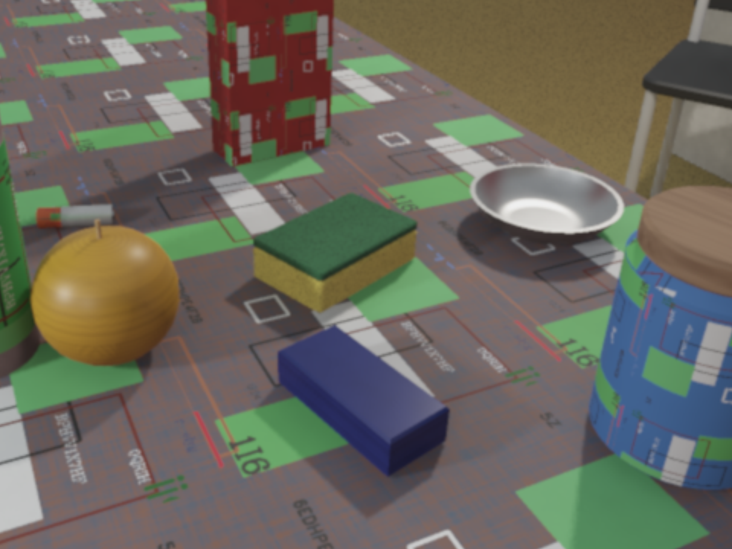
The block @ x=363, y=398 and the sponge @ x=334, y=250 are 12.6 centimetres apart.
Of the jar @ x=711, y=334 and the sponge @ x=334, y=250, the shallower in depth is the jar.
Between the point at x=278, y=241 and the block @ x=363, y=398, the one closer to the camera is the block @ x=363, y=398.
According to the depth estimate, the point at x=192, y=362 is 44.6 centimetres from the camera.
